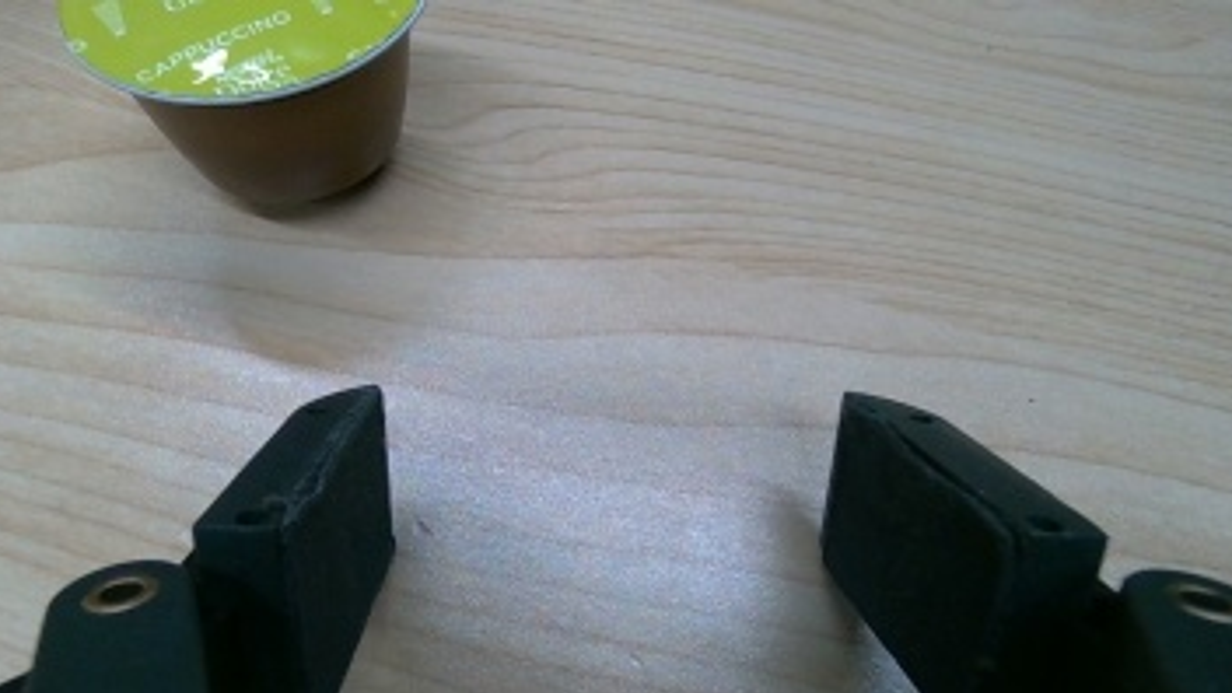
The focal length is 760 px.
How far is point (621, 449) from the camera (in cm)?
11.4
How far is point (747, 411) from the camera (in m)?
0.117
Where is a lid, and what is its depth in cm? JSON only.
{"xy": [180, 50], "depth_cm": 10.2}
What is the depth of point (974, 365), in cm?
12.2
